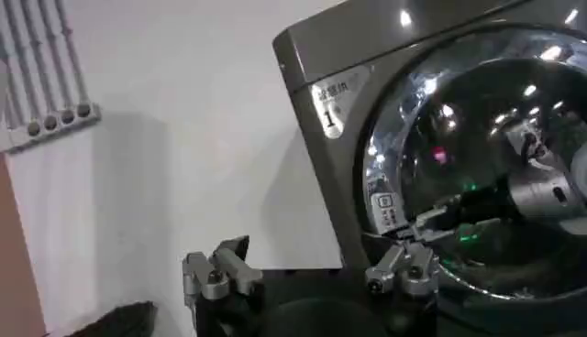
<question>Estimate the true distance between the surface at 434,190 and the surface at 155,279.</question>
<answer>Between the surface at 434,190 and the surface at 155,279, the distance is 141 centimetres.</answer>
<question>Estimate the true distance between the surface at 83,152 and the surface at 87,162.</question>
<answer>Between the surface at 83,152 and the surface at 87,162, the distance is 6 centimetres.</answer>
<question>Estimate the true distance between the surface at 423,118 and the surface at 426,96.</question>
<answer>Between the surface at 423,118 and the surface at 426,96, the distance is 4 centimetres.</answer>
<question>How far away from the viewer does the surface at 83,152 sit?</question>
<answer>From the viewpoint of this photo, the surface at 83,152 is 163 centimetres away.</answer>
